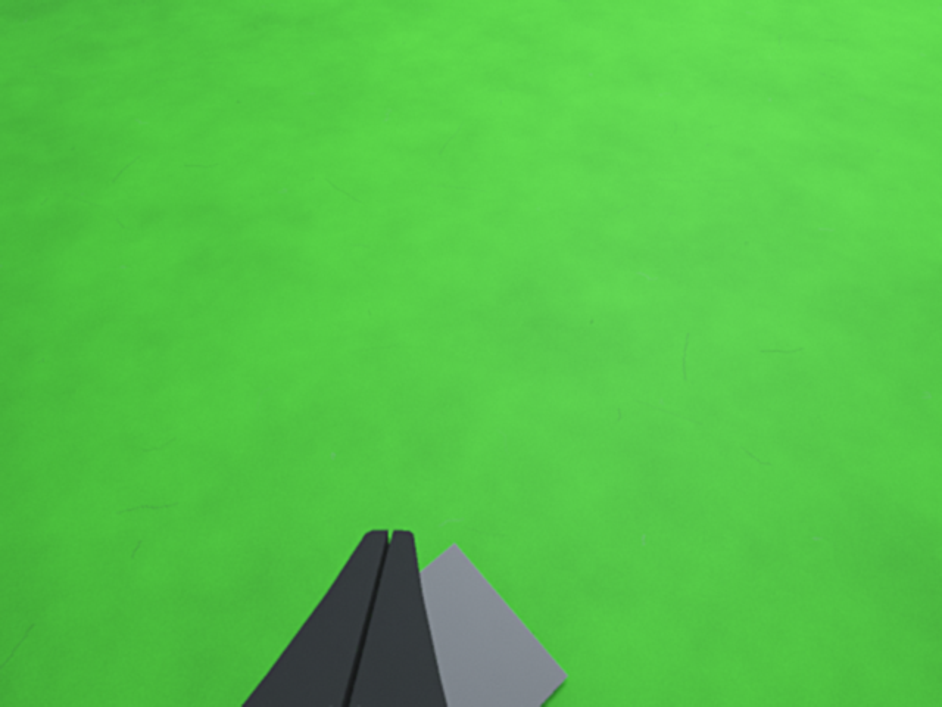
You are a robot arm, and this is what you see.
Query: Distance and direction, both horizontal and vertical, from the gripper's aim to the tile?
Result: right by 1.8 cm, down by 7.0 cm
Query: Distance and direction, both horizontal and vertical, from the gripper's aim to the spot at (x=582, y=539)?
Result: right by 5.2 cm, down by 5.3 cm
Query: Distance and direction, both horizontal and vertical, from the gripper's aim to the spot at (x=358, y=336)?
Result: left by 3.5 cm, up by 0.0 cm
Query: How far ahead along the tool axis is the tile from the TCP?
Result: 5.6 cm
